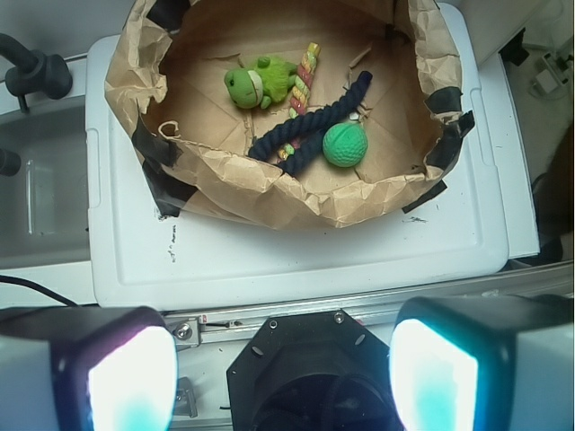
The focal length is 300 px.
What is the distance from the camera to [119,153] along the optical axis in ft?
1.01

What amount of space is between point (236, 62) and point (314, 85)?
85mm

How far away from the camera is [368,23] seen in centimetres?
30.6

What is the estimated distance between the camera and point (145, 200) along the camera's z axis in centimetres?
30.3

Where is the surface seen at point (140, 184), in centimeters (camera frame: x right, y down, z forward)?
(-13.8, -3.7, 30.4)

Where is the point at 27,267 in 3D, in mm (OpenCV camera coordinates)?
(-270, 52, 305)

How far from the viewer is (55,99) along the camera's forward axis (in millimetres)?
318

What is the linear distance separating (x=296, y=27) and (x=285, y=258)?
0.24 m

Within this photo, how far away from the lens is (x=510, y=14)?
24.0 cm

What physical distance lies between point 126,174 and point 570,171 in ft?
1.58

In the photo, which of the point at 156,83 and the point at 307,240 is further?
the point at 307,240

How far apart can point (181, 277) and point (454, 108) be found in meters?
0.27

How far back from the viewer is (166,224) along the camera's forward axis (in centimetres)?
30.0

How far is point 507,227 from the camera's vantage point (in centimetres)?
28.9

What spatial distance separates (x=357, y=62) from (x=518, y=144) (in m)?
0.19

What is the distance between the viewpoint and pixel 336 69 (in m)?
0.31

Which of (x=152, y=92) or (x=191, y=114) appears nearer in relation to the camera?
(x=152, y=92)

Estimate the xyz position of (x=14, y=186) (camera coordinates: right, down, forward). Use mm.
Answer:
(-295, -38, 314)

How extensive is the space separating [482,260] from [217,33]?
1.170 feet

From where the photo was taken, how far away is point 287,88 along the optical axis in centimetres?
30.1

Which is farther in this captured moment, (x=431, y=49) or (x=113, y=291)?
(x=113, y=291)
